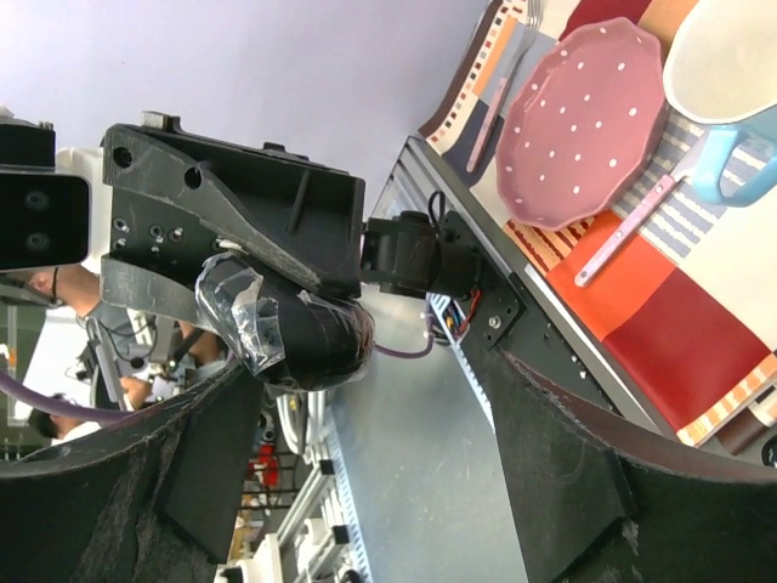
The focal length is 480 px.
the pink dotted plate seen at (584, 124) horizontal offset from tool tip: Right by 0.19 metres.
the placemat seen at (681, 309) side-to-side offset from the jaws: Right by 0.22 metres.
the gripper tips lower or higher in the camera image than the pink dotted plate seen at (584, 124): Lower.
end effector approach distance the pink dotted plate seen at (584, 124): 0.33 metres.
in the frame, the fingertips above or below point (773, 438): Above.
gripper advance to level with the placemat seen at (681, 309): 0.14 metres.
